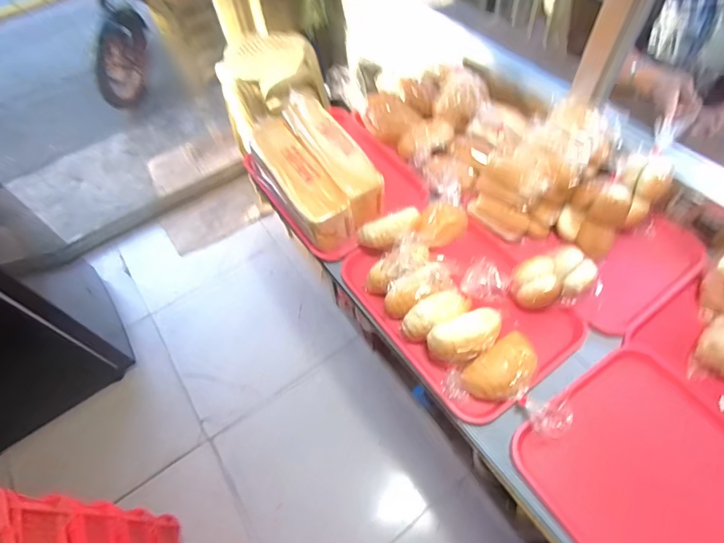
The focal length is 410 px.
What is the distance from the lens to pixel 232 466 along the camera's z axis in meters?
1.37

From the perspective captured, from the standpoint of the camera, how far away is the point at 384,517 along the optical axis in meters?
1.29

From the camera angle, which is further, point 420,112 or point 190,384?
point 190,384

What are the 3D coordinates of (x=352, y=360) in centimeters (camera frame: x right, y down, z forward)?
(-3.6, 32.6, 149.6)

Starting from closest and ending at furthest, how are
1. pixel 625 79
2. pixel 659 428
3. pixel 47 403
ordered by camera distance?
pixel 659 428 → pixel 625 79 → pixel 47 403

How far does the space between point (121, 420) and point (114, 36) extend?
2.04 metres

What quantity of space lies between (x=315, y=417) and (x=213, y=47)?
159.0 centimetres

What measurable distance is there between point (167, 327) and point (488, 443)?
1352mm

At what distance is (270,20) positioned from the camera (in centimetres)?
146.4

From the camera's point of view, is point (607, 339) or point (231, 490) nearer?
point (607, 339)

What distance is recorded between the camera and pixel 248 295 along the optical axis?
67.85 inches

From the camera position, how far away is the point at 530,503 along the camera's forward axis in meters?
0.63

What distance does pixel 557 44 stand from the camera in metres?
1.71

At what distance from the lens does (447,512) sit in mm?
1260

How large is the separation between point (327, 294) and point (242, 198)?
26.57 inches

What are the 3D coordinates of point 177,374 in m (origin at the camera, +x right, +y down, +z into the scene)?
(-0.679, 0.380, 1.510)

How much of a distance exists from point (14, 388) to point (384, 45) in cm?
188.4

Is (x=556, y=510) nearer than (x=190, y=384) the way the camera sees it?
Yes

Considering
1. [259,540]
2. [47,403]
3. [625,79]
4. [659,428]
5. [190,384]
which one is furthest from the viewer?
[47,403]

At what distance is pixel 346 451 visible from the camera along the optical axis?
54.98 inches

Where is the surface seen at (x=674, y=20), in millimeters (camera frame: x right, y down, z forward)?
(717, -577, 942)

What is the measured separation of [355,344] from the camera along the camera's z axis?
1514 mm

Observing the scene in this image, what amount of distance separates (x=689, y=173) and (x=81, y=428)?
73.21 inches
